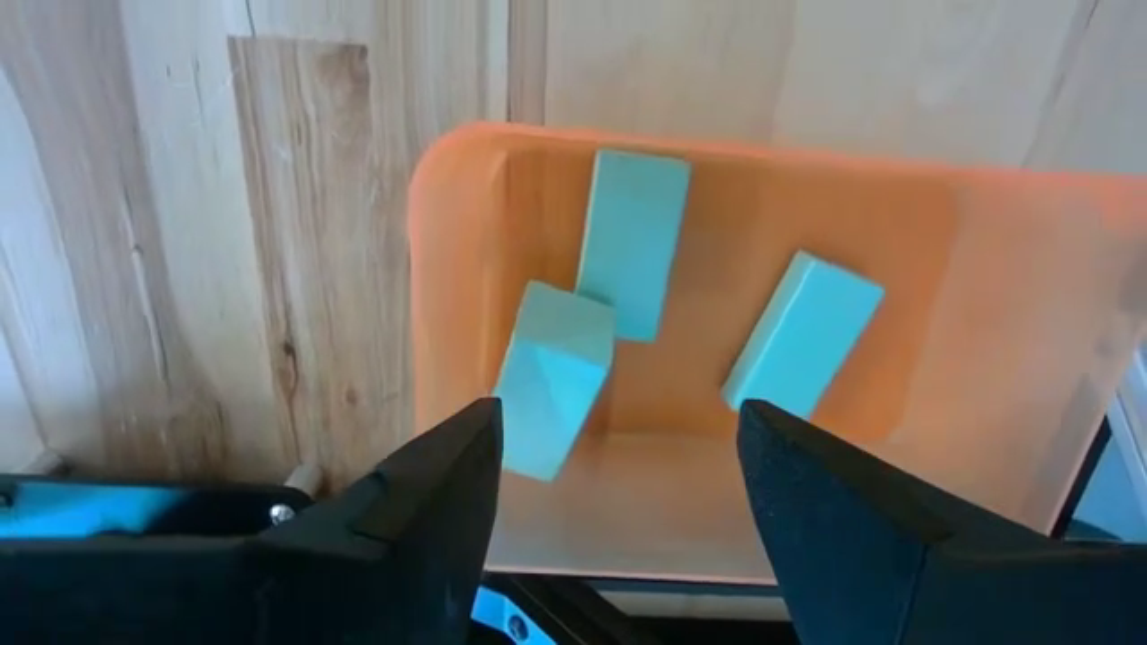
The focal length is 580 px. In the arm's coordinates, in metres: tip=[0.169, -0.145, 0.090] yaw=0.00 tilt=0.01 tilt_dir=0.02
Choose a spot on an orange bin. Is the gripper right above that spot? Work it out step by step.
Orange bin: at (1000, 251)
Going straight down, the gripper lands at: (606, 296)
Offset right in the image ≈ 0.145 m
Offset up in the image ≈ 0.009 m
Image right, in the arm's axes = (cos(yaw), sin(yaw)) = (cos(0.00), sin(0.00)) = (1.000, 0.000)
Image up, in the arm's axes = (-sin(yaw), cos(yaw)) = (0.000, 1.000)
Move = offset right × image right + offset up × image up = 0.145 × (1.000, 0.000) + 0.009 × (0.000, 1.000) = (0.145, 0.009) m
New position = tip + move = (0.169, -0.145) + (0.145, 0.009) = (0.314, -0.136) m
Distance to move = √(0.145² + 0.009²) = 0.145 m
Lined up (within 0.02 m)? 0.145 ≥ 0.02, so no
